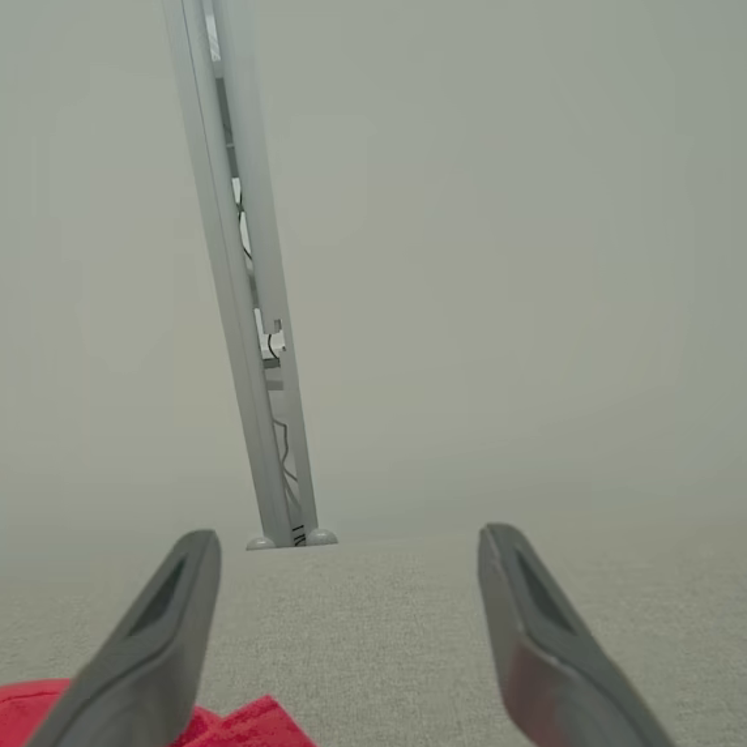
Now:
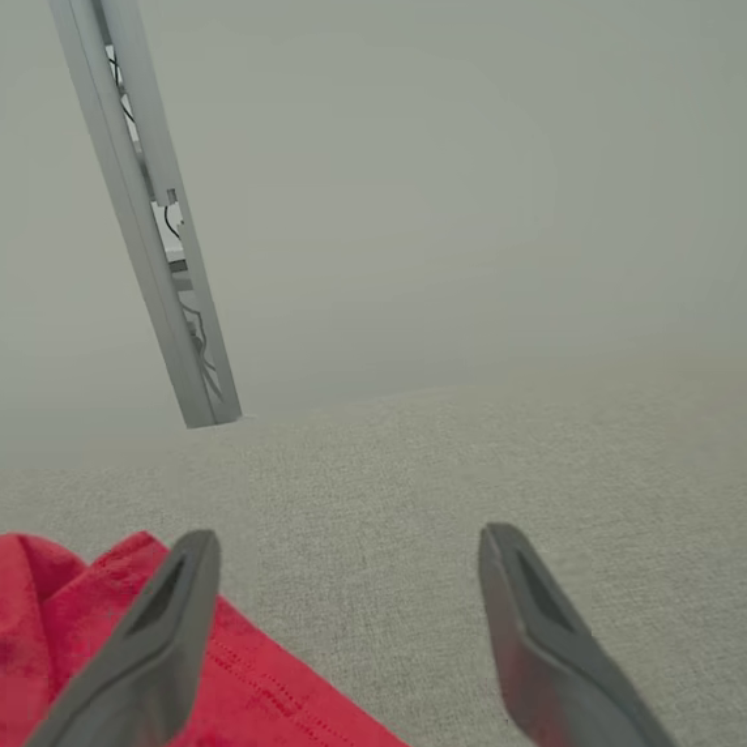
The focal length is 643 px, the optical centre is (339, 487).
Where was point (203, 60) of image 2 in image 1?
[318, 206]
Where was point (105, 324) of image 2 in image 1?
[198, 429]
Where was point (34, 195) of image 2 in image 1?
[151, 311]
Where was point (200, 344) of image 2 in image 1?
[283, 454]
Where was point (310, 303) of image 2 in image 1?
[393, 425]
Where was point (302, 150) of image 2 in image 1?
[400, 288]
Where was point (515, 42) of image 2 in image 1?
[610, 204]
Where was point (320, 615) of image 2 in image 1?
out of view
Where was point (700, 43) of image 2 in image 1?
out of view
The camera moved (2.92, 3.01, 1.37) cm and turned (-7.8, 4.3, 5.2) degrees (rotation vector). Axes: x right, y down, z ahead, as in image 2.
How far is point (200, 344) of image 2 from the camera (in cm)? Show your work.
Same point in image 1: (283, 454)
Lens distortion: small
With the camera's turn undone = (283, 454) rotated by (7.8, -4.3, -5.2) degrees = (226, 372)
Shift in y = 372 - 344 = 28 px
Pixels from centre = 372 - 487 = -115 px
Depth = (focal length × move down - pixels from centre × move ahead) / shift = (643 × 3.01 - (-115) × 1.37) / 28 = (1935.43 - (-157.55)) / 28 = 2092.98 / 28 = 74.7 cm
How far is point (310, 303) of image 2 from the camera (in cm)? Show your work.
Same point in image 1: (393, 425)
Lens distortion: small
With the camera's turn undone = (393, 425) rotated by (7.8, -4.3, -5.2) degrees = (335, 333)
Shift in y = 333 - 303 = 30 px
Pixels from centre = 333 - 487 = -154 px
Depth = (focal length × move down - pixels from centre × move ahead) / shift = (643 × 3.01 - (-154) × 1.37) / 30 = (1935.43 - (-210.98)) / 30 = 2146.41 / 30 = 71.5 cm
